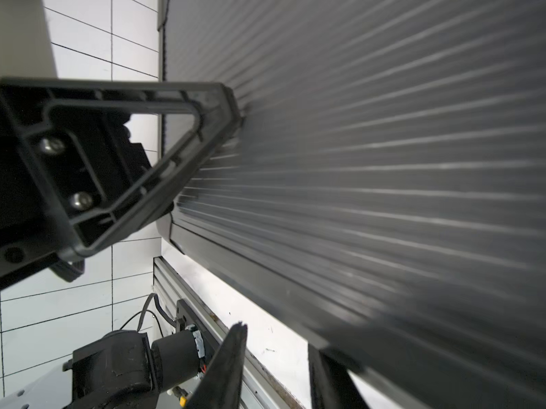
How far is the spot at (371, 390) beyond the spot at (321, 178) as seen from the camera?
The spot at (371, 390) is farther by 8.0 cm.

